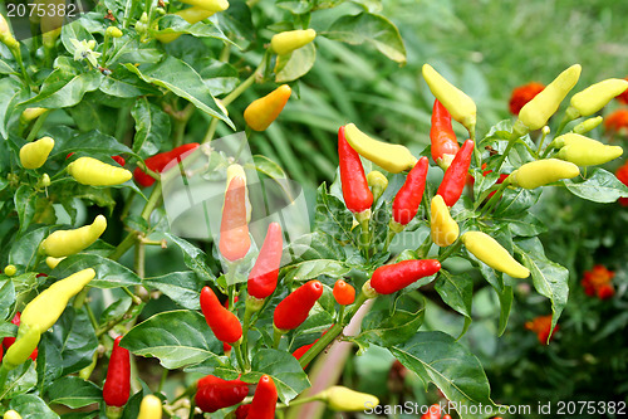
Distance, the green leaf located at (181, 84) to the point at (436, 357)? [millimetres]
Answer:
168 mm
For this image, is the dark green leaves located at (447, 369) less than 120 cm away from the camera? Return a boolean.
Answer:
true
